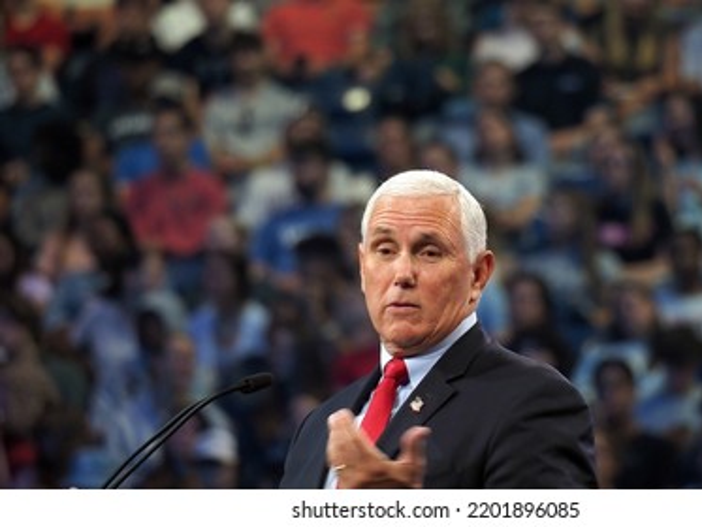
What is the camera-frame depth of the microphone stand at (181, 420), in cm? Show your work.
Opposite edges: (101, 486), (269, 372)
True size across the view ≈ 32.4 cm
Size in pixels = √((269 - 101)² + (486 - 372)²) = 203 px
Focal length ≈ 4280 px
Depth = focal length · true size / size in pixels = 4280 · 32.4 / 203 = 683.1 cm
